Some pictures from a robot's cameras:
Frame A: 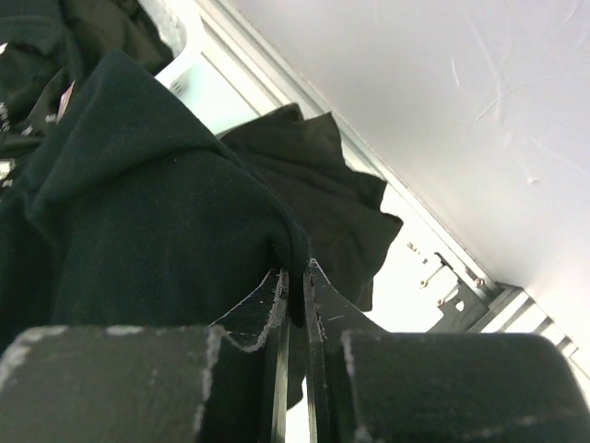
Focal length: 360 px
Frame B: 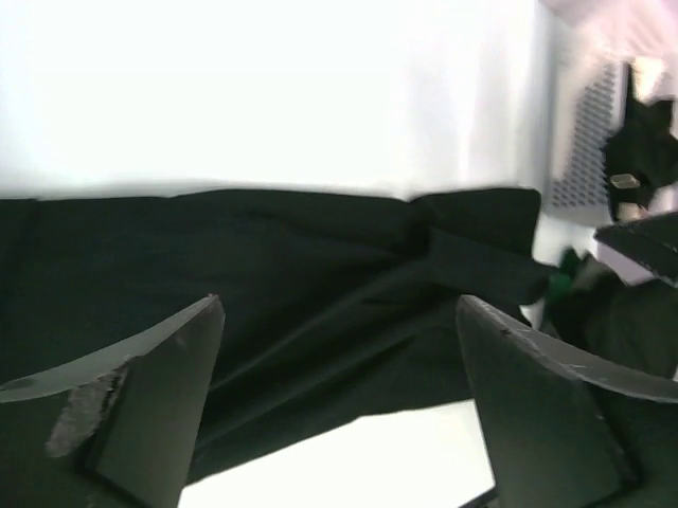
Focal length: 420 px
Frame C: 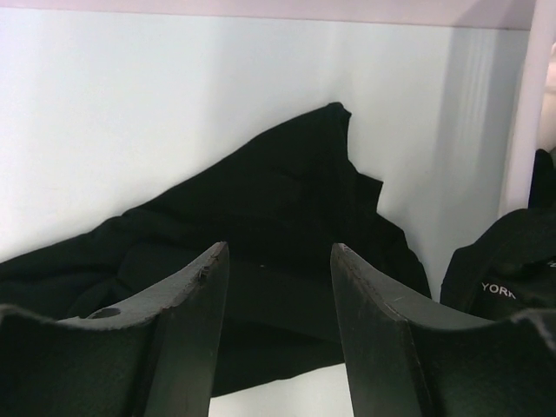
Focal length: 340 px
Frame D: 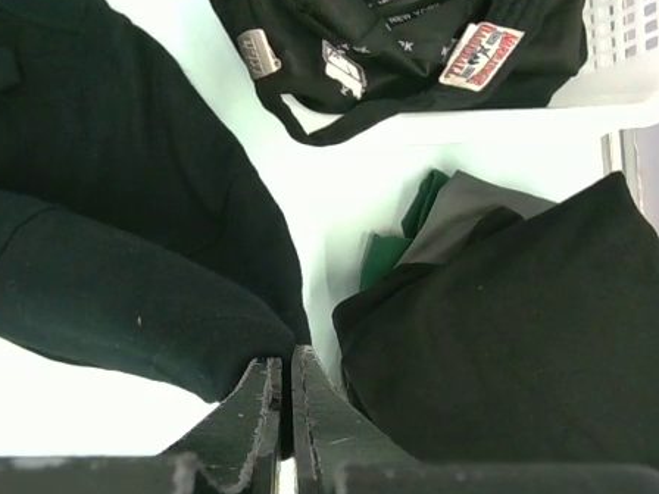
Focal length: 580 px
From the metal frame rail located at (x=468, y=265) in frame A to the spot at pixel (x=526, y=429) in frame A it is 0.458 m.
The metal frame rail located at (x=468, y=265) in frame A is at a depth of 0.444 m.
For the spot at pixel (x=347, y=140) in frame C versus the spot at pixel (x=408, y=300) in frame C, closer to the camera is the spot at pixel (x=408, y=300) in frame C.
